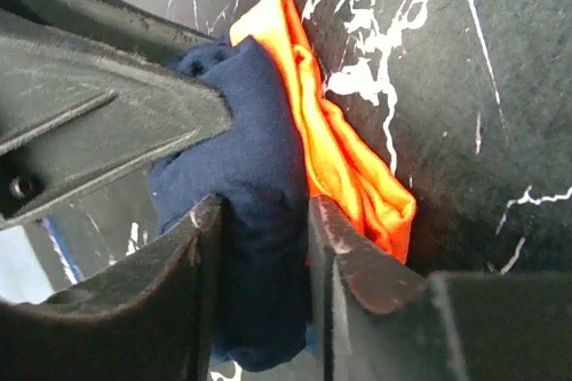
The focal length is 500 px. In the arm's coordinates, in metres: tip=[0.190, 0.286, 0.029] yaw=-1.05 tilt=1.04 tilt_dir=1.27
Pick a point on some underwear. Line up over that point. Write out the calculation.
Underwear: at (253, 176)
Going straight down, the gripper lands at: (266, 205)
Gap right in the image ≈ 0.001 m
Gap up in the image ≈ 0.010 m
Image right, in the arm's axes = (cos(yaw), sin(yaw)) = (cos(-1.05), sin(-1.05)) = (0.498, -0.867)
Image up, in the arm's axes = (-sin(yaw), cos(yaw)) = (0.867, 0.498)
Move = gap right × image right + gap up × image up = 0.001 × (0.498, -0.867) + 0.010 × (0.867, 0.498) = (0.009, 0.004) m
Goal = tip + move = (0.190, 0.286) + (0.009, 0.004) = (0.199, 0.290) m
Length of the move = √(0.009² + 0.004²) = 0.010 m
Lined up already (within 0.02 m)? 0.010 < 0.02, so yes
